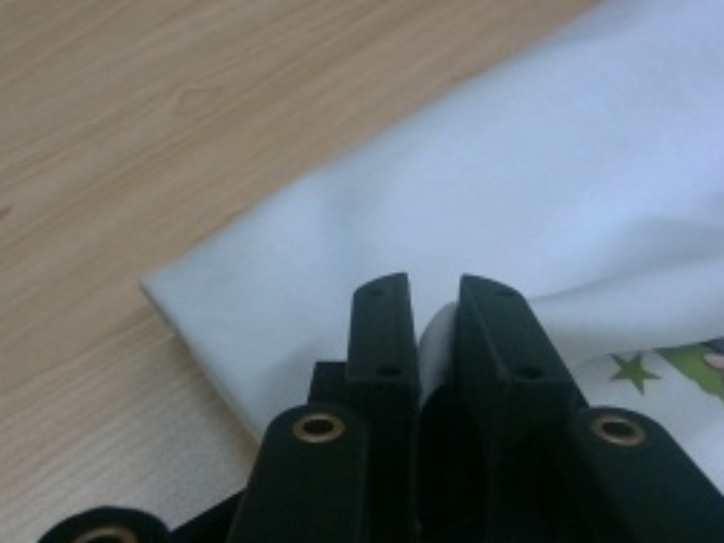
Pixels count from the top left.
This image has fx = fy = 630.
Query: Relative to the spot at pixel (107, 372), how far back does the spot at pixel (142, 202) sit?
Result: 34 mm
Query: Relative to the spot at pixel (693, 392), how far back does the spot at pixel (142, 12) sit?
Result: 102 mm
Query: Checking: how far is the spot at pixel (455, 257) from my camera right now?
Result: 158 mm
Query: What depth does the camera see the spot at pixel (73, 507) at?
Result: 144 mm
